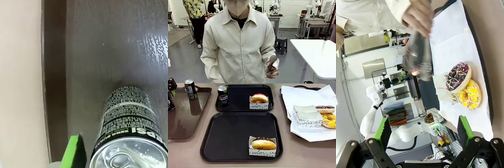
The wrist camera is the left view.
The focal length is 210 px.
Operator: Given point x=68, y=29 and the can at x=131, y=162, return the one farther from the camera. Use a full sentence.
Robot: Of point x=68, y=29 and the can at x=131, y=162, the camera is farther from point x=68, y=29.
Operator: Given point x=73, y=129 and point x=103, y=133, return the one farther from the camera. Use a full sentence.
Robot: Of point x=73, y=129 and point x=103, y=133, the camera is farther from point x=73, y=129.
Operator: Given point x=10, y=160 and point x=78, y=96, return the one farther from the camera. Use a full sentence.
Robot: Of point x=10, y=160 and point x=78, y=96, the camera is farther from point x=10, y=160.
